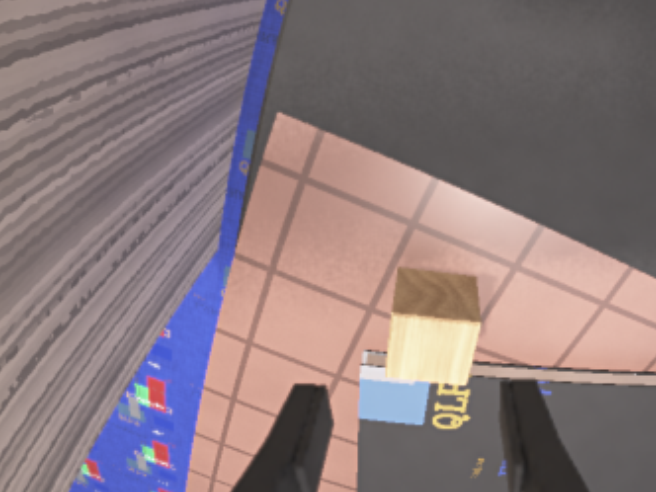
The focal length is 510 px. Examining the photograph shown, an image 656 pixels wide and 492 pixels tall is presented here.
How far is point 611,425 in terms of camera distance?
0.209 meters

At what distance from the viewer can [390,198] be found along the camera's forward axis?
0.185 meters

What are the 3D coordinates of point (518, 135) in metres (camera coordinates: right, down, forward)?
(0.064, -0.038, 0.164)

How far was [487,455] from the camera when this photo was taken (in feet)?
0.762

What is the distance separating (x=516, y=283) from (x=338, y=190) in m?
0.078

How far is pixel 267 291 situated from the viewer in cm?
21.7

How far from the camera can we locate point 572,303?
19.2cm

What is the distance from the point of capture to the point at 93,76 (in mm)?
447

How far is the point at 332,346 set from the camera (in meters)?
0.226

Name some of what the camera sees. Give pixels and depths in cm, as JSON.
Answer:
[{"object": "book", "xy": [607, 425], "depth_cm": 21.0}, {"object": "cube", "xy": [433, 327], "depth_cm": 17.2}]

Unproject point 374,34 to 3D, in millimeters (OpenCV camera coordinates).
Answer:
(13, -69, 157)

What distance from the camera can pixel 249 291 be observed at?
0.219 m
